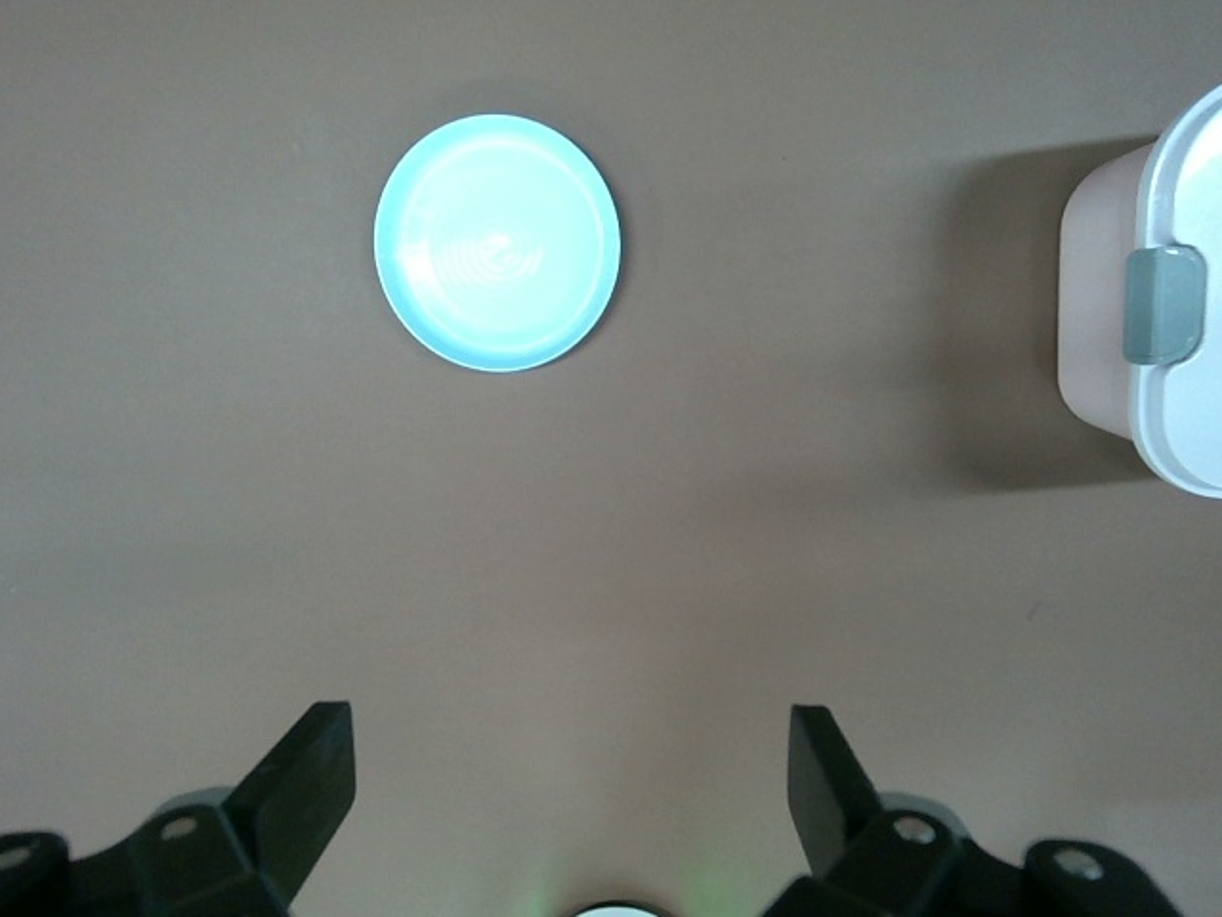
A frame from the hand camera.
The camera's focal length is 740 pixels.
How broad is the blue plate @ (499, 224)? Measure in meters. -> It measures about 0.184 meters.
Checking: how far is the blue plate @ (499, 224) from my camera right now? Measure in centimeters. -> Its depth is about 55.9 centimeters.
